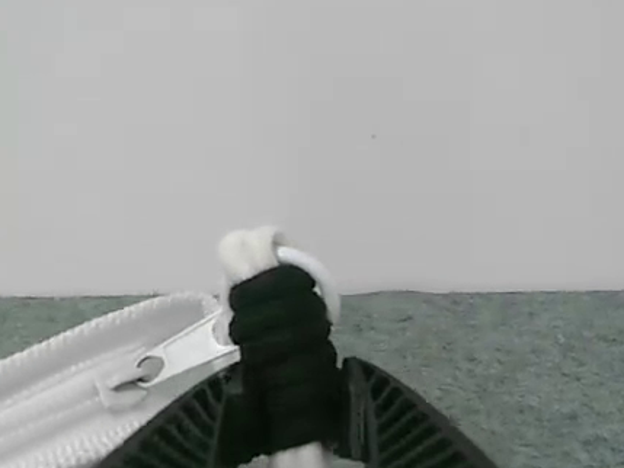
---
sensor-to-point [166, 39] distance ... 0.43 m
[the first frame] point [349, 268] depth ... 0.50 m
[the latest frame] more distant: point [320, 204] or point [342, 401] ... Point [320, 204]
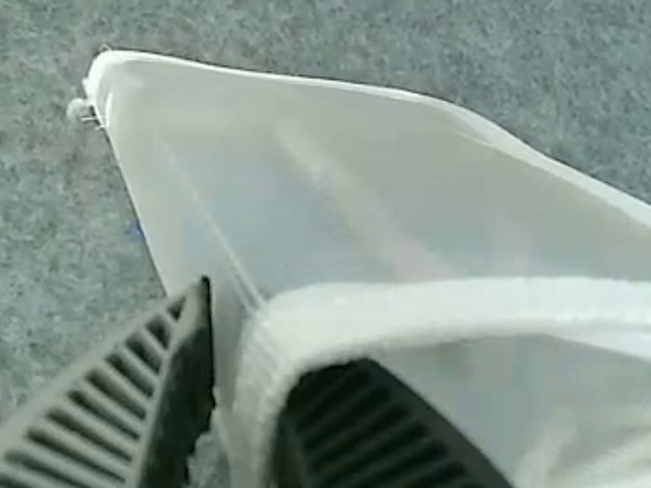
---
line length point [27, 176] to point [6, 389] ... 0.07 m
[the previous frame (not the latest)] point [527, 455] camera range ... 0.35 m
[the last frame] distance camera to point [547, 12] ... 0.40 m
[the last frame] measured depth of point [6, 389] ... 0.26 m
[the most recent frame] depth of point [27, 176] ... 0.29 m
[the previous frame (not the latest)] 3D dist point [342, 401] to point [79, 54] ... 0.38 m
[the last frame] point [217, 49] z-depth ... 0.34 m
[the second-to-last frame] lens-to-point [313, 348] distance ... 0.12 m
